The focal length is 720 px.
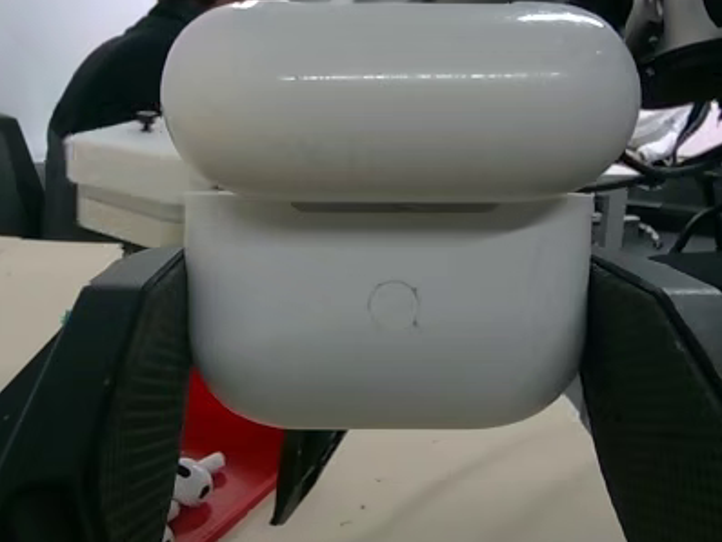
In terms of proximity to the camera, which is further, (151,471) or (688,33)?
(688,33)

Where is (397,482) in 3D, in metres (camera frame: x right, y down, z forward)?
(0.015, 0.091, 0.317)

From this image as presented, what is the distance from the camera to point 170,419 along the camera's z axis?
8.3 centimetres

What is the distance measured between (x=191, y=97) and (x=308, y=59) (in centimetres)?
1.4

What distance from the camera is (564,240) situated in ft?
0.28

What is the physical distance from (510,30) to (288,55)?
0.02 metres

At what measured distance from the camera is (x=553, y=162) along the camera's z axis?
0.08 m

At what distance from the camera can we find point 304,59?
75mm

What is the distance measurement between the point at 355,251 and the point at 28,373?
37mm

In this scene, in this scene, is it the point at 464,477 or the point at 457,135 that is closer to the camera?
the point at 457,135

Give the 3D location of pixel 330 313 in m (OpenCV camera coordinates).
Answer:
(-0.004, 0.005, 0.085)

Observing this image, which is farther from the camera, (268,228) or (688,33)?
(688,33)

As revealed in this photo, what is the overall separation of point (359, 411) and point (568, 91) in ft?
0.15

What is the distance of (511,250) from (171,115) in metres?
0.04

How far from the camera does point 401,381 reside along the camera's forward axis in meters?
0.09

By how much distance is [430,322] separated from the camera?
0.08m

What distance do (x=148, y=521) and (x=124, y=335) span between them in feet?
0.06

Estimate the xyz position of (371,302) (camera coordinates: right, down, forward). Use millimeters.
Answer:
(1, 4, 84)

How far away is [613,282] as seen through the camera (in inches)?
3.43

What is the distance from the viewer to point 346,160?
7.6 cm

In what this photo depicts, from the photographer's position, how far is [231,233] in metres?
0.09
